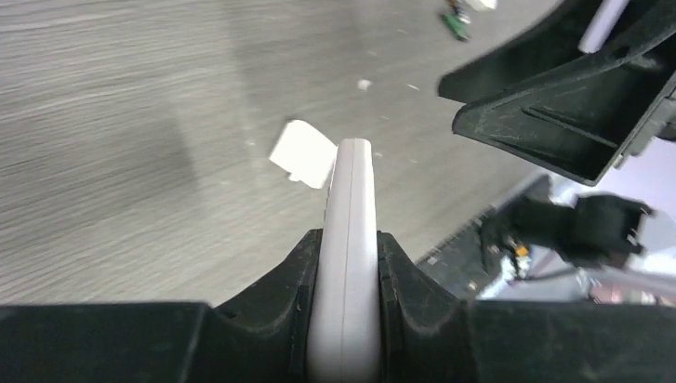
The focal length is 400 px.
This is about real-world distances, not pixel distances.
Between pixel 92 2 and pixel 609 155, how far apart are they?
0.276 metres

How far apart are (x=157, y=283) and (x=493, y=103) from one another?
0.218 metres

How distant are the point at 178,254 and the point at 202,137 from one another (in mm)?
75

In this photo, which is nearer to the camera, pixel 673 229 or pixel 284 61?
pixel 284 61

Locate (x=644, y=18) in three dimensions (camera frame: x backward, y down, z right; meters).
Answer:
(-0.179, -0.081, 0.143)

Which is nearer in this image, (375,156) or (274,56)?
(274,56)

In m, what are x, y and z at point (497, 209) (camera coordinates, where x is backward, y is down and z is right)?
(-0.516, 0.024, 0.208)

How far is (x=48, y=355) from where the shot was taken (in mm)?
33

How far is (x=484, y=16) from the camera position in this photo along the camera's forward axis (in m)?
0.442

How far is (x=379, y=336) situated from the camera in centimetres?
8.7

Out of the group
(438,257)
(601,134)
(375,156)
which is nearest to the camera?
(601,134)

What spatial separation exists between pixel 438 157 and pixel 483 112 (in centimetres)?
22.6

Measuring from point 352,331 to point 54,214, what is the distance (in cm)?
19.5

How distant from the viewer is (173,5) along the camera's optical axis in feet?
0.762

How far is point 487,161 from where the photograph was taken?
1.605ft

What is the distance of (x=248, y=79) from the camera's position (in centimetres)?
26.9

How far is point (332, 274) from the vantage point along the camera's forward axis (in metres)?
0.101

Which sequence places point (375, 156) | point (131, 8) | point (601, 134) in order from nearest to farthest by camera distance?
1. point (601, 134)
2. point (131, 8)
3. point (375, 156)

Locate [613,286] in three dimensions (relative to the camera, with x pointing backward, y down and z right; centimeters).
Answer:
(-65.0, 16.0, 46.2)

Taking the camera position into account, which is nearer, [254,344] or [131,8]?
[254,344]

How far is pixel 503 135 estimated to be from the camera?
204 mm

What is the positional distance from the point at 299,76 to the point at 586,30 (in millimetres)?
187

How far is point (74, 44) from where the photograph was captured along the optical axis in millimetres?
205
